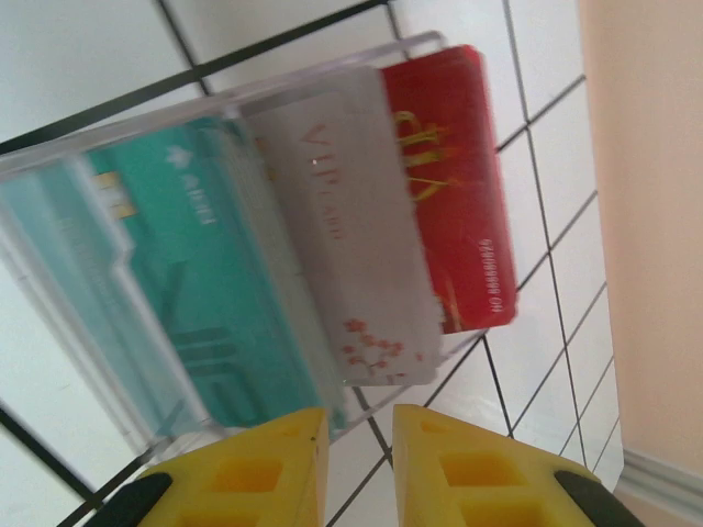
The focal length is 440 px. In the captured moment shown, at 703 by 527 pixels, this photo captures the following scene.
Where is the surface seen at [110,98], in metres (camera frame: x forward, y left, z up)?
(0.125, 0.070, 0.049)

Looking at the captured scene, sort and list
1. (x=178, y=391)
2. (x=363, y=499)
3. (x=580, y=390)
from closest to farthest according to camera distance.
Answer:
(x=178, y=391) < (x=363, y=499) < (x=580, y=390)

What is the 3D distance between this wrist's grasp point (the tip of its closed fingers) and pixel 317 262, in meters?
0.047

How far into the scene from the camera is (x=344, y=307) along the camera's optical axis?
0.418 ft

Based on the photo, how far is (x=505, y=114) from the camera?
266 mm

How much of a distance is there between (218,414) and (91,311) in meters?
0.044

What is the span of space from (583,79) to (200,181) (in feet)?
1.138

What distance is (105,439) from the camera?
136mm

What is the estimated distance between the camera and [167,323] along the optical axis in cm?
10.6

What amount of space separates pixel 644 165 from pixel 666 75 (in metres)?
0.074

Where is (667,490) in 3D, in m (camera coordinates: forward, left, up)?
(0.546, -0.402, -0.282)

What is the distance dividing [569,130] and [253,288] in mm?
315

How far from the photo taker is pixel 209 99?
0.474 ft

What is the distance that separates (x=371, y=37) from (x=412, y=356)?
0.456ft

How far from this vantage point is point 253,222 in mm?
98

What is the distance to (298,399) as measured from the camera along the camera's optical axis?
11.7cm

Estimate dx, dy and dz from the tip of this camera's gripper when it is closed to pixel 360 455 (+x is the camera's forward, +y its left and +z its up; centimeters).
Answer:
(12.4, -0.3, -5.9)

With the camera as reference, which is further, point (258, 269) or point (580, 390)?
point (580, 390)

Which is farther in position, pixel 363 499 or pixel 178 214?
pixel 363 499

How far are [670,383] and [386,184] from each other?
0.527m

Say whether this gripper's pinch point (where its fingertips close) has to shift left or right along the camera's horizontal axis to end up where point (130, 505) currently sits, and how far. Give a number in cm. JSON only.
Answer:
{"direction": "left", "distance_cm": 3.1}

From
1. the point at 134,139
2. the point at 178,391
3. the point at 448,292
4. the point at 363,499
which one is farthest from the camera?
the point at 363,499

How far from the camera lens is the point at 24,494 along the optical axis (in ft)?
0.405

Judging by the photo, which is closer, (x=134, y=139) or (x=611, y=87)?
(x=134, y=139)

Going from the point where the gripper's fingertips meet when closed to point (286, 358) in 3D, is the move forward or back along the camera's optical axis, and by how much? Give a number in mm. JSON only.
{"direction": "forward", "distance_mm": 18}

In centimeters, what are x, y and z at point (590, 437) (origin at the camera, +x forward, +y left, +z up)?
(45.5, -25.3, -17.9)

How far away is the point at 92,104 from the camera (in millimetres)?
122
